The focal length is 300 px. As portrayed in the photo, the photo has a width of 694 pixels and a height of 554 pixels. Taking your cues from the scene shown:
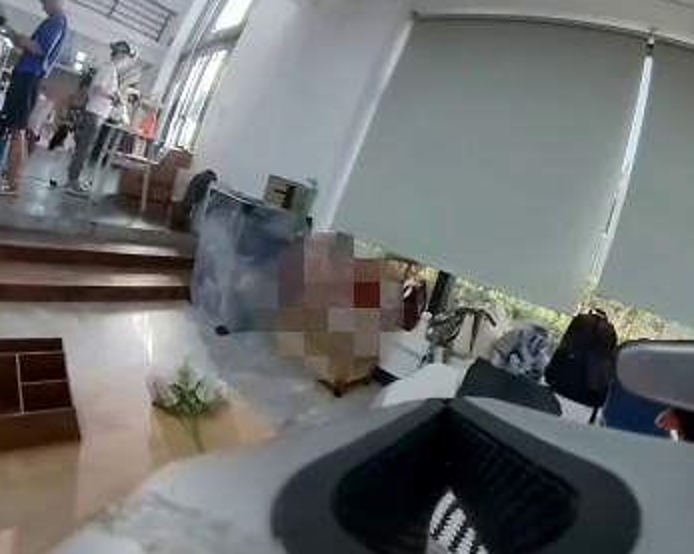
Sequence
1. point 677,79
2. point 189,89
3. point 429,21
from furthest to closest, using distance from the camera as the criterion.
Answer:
point 189,89
point 429,21
point 677,79

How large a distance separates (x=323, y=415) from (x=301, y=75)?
95.04 inches

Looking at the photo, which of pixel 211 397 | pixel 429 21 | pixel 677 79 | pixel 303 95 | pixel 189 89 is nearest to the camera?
pixel 211 397

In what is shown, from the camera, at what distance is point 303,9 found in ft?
7.352

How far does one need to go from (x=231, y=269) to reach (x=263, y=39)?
251.1 cm

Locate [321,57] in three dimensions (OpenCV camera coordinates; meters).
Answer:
(-0.300, -1.712, 2.086)

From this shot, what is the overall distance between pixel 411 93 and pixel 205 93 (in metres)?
3.411

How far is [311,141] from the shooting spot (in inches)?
82.44

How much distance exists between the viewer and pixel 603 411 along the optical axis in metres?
1.005

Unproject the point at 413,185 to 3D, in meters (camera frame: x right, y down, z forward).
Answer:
(0.393, -0.572, 1.779)

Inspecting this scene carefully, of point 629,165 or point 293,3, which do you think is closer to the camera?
point 629,165

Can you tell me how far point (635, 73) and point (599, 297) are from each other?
51.67 inches

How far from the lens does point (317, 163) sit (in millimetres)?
2048

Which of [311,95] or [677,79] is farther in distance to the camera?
[311,95]

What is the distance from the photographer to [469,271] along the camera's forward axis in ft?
5.221

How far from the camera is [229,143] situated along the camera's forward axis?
2.795 metres

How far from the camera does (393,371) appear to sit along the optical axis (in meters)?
1.669

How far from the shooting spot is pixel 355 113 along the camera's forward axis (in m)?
1.871

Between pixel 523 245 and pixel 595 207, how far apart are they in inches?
17.27

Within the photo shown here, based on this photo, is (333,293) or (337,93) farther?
(337,93)

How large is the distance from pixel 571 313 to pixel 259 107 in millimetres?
2900

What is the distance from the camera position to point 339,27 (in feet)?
6.534

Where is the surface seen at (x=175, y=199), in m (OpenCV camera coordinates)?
(-1.662, -0.693, 2.802)
